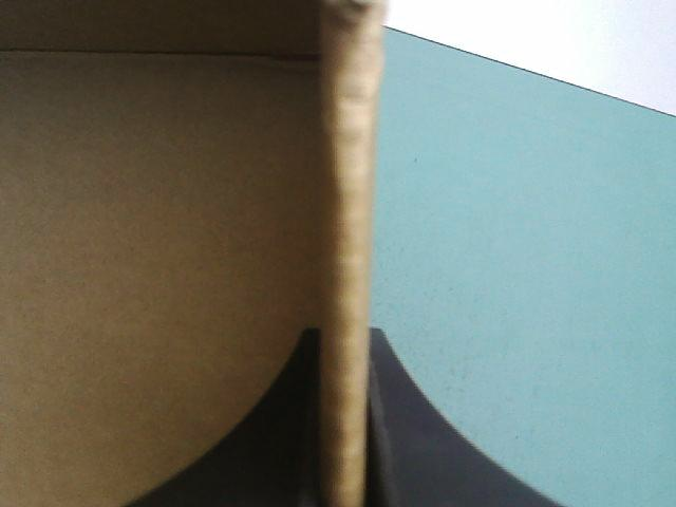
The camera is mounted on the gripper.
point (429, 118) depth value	495 mm
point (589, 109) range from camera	525 mm
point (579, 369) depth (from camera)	440 mm
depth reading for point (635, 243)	484 mm
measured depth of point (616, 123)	523 mm
